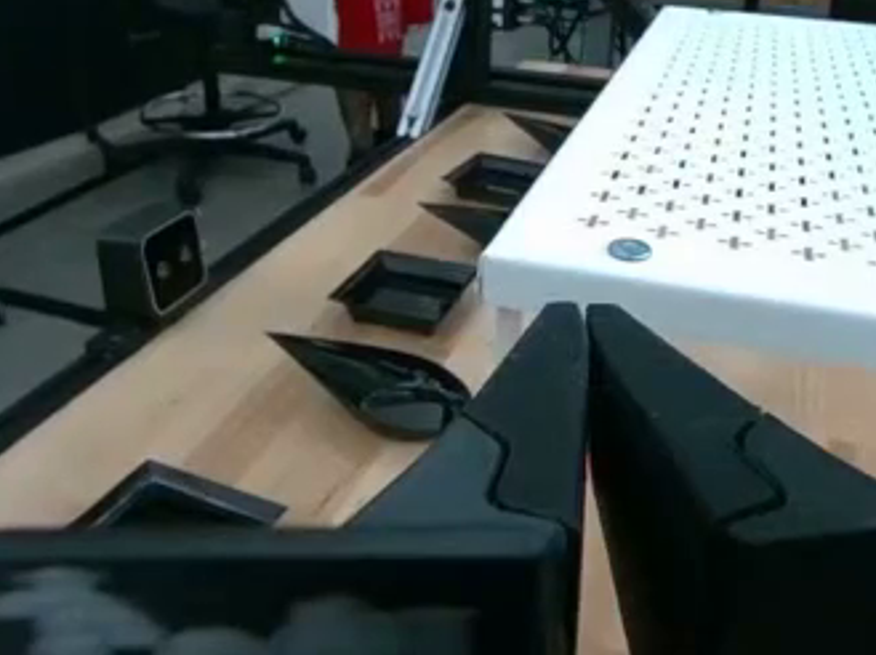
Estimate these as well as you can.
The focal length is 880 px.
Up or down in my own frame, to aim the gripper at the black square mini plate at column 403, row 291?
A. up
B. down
B. down
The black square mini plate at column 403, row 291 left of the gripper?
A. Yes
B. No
A. Yes
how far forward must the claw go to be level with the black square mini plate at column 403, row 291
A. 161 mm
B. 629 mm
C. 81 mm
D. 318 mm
D. 318 mm
